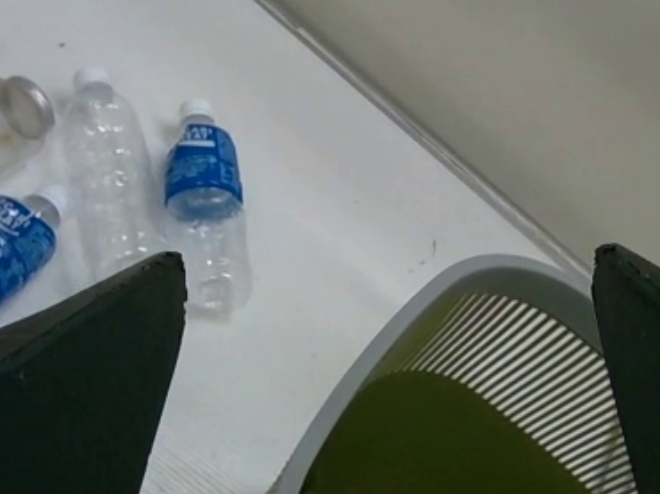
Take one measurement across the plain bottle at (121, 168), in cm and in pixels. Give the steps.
Real size ≈ 6.9 cm
Edge pixels: (70, 177), (151, 163)
Size in the image = √((151 − 70)² + (177 − 163)²) = 82 px
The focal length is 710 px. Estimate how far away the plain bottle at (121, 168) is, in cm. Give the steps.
Depth = focal length × real size / size in the image = 710 × 6.9 / 82 = 59.7 cm
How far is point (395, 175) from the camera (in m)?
0.805
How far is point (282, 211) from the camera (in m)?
0.691
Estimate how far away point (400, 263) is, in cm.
72.6
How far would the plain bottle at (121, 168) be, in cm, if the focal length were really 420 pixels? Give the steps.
Depth = focal length × real size / size in the image = 420 × 6.9 / 82 = 35.3 cm
